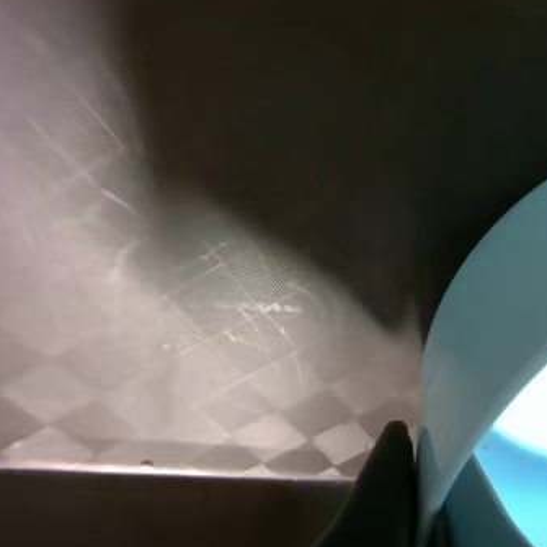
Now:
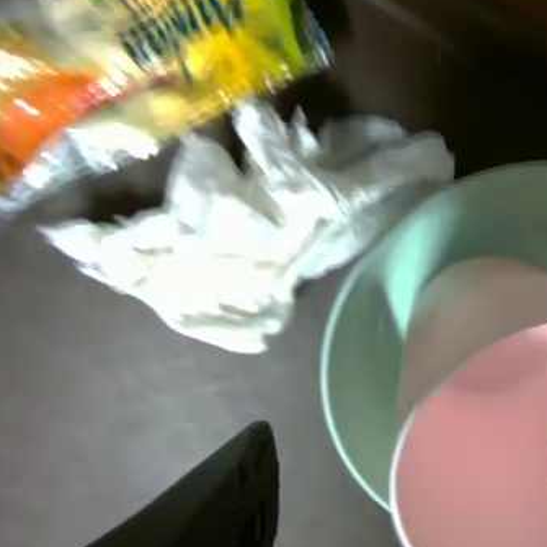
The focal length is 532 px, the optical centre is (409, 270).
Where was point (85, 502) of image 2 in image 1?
out of view
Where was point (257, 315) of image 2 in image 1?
out of view
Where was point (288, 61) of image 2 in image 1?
out of view
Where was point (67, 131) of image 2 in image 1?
out of view
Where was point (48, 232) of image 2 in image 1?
out of view
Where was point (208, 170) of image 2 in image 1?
out of view
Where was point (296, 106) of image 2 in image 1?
out of view
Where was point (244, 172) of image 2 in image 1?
out of view
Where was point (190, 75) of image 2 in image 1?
out of view
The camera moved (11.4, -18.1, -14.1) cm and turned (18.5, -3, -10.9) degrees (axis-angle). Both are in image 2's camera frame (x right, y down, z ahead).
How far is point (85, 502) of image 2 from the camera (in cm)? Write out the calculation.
Match in image 1: out of view, so can't triangulate
Depth by eye ≈ 20.5 cm
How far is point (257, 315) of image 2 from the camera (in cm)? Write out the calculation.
Match in image 1: out of view, so can't triangulate
Depth by eye ≈ 17.1 cm
